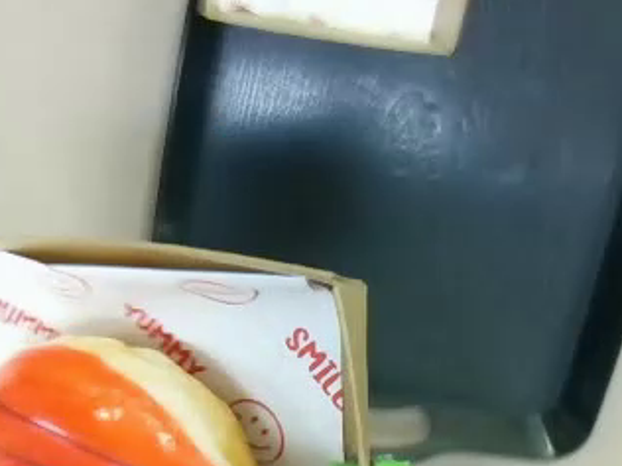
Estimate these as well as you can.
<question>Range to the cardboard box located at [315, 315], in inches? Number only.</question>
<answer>5.6</answer>
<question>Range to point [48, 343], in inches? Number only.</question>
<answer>6.0</answer>
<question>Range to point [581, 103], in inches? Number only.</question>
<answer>15.5</answer>
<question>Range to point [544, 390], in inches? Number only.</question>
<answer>17.0</answer>
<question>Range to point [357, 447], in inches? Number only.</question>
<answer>5.2</answer>
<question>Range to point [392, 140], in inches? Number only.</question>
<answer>15.7</answer>
